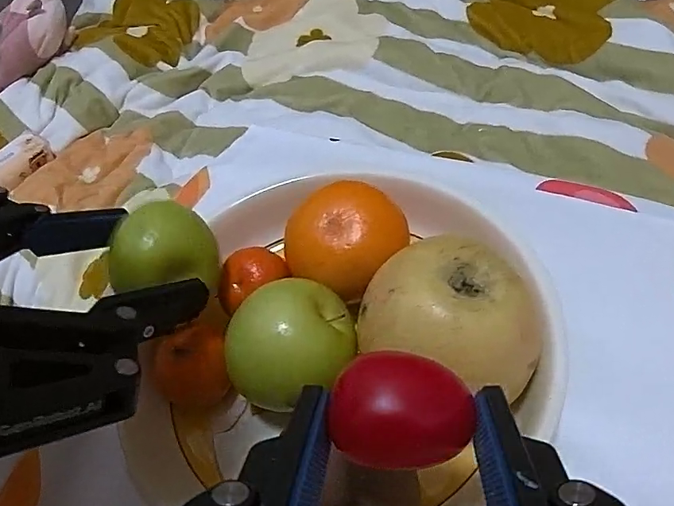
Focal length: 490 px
Which has less clearance from the photo's top edge, the orange at x=349, y=227 or the small red tomato at x=402, y=410? Answer in JSON.
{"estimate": "the orange"}
Moving straight at a fixed speed, which of the orange at x=349, y=227 or the small red tomato at x=402, y=410 would take the camera more seconds to touch? Answer in JSON.
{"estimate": "the orange"}
In a list sorted by increasing x-coordinate, would an object exactly at the image centre come after or before the bowl at x=177, y=453? Answer in JSON.
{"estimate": "after"}
